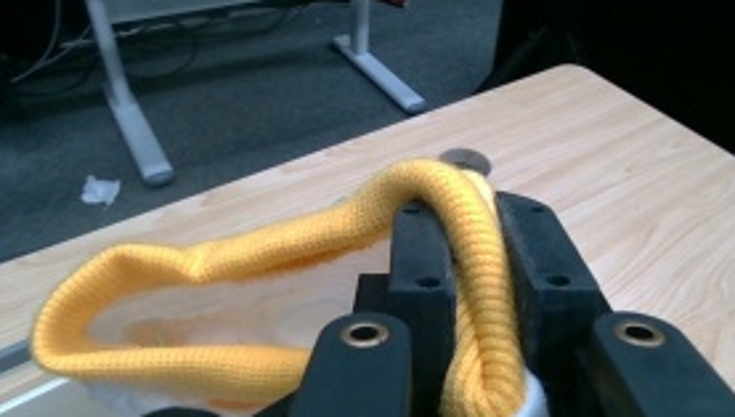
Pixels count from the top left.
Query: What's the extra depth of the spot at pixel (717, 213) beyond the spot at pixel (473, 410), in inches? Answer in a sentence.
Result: The distance from the camera to the spot at pixel (717, 213) exceeds that to the spot at pixel (473, 410) by 16.2 in.
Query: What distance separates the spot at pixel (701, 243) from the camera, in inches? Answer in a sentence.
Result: In camera coordinates, the spot at pixel (701, 243) has a depth of 18.2 in.
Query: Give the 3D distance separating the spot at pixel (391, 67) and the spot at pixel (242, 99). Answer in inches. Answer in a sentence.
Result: A straight line from the spot at pixel (391, 67) to the spot at pixel (242, 99) would be 20.2 in long.
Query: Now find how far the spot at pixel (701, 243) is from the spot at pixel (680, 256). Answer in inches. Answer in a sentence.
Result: Going straight from the spot at pixel (680, 256) to the spot at pixel (701, 243) covers 1.2 in.
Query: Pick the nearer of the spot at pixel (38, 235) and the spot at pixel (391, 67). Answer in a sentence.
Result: Looking at the spot at pixel (38, 235) and the spot at pixel (391, 67), what sits nearer the lens is the spot at pixel (38, 235).
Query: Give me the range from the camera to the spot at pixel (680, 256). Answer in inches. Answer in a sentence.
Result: The depth of the spot at pixel (680, 256) is 17.7 in.
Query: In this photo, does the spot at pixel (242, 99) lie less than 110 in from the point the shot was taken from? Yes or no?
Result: Yes
